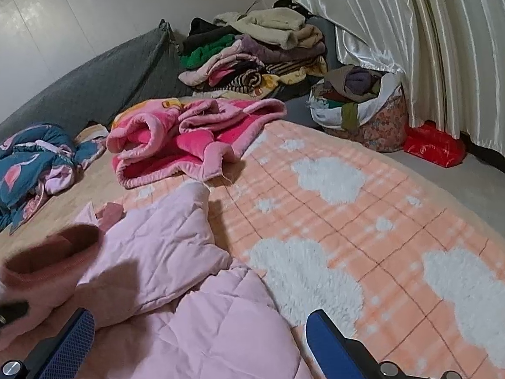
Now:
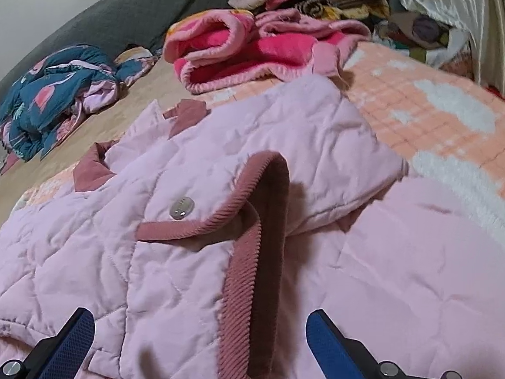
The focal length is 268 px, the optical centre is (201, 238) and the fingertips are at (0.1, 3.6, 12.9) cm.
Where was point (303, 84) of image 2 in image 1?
[175, 197]
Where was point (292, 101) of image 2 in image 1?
[158, 217]
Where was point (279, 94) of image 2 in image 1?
[157, 208]
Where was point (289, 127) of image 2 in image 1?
[147, 241]
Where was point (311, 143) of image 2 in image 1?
[156, 253]
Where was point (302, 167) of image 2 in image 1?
[145, 272]
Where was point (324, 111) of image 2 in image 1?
[173, 226]
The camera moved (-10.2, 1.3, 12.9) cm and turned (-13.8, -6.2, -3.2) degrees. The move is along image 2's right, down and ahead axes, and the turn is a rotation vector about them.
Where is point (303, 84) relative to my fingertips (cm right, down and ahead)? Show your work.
In image 1: (175, 197)
Lens distortion: too large to triangulate
Estimated depth: about 23.7 cm
Right of the camera: about 11.0 cm
Down from the camera: about -16.5 cm
Offset = (right, down, depth) - fingertips = (11.0, -16.5, 23.7) - (0.1, 3.6, 12.9) = (10.9, -20.1, 10.8) cm
Would closing now pinch that exact spot? no
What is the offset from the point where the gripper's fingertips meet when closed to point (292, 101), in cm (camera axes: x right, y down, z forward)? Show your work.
In image 1: (158, 217)
Lens distortion: too large to triangulate
Estimated depth: about 22.1 cm
Right of the camera: about 8.7 cm
Down from the camera: about -13.1 cm
Offset = (right, down, depth) - fingertips = (8.7, -13.1, 22.1) - (0.1, 3.6, 12.9) = (8.6, -16.7, 9.2) cm
Would closing now pinch that exact spot? no
